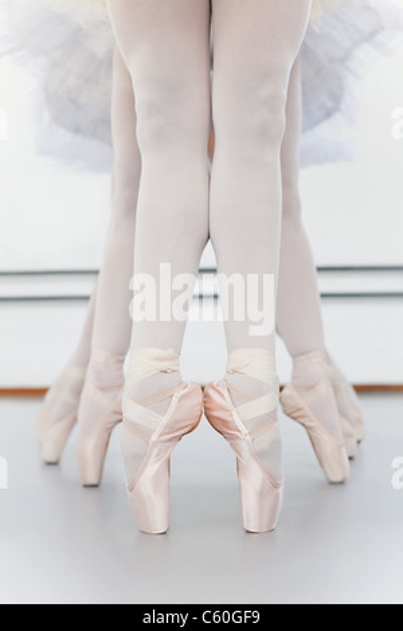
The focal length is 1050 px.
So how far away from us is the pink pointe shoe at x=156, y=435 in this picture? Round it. 4 feet.
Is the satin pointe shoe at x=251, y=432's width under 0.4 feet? Yes.
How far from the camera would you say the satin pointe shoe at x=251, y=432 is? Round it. 4 feet.
